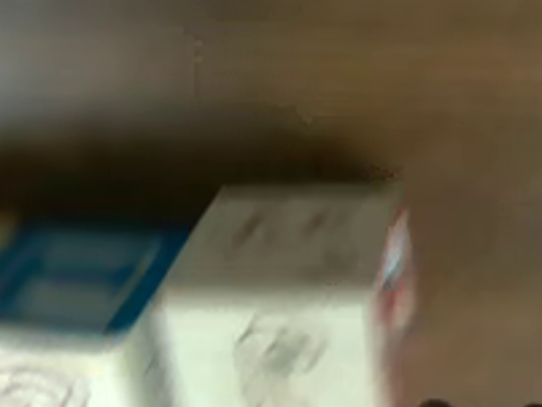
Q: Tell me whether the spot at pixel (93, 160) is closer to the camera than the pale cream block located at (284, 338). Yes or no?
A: No
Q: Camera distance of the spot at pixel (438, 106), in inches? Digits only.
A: 5.4
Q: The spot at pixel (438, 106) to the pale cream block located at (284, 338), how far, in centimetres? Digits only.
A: 4.3
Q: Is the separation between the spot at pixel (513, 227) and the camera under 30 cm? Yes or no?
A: Yes
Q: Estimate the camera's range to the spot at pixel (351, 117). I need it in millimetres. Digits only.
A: 141
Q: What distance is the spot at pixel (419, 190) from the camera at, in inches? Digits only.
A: 5.7
